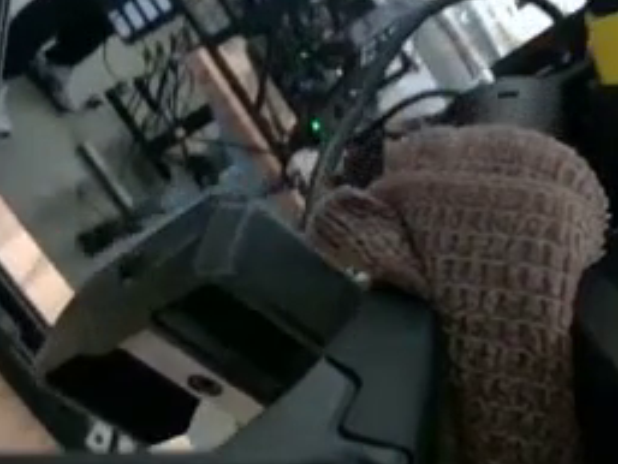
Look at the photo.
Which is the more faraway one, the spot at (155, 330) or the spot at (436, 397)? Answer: the spot at (155, 330)
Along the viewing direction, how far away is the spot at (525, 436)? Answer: 0.081 m
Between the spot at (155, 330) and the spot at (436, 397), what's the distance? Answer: 0.053 m
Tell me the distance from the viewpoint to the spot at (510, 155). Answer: 0.091 m
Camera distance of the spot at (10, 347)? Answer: 0.681 m
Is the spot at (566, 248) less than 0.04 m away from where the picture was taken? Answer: no
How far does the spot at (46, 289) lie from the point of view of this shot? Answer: 0.795 m
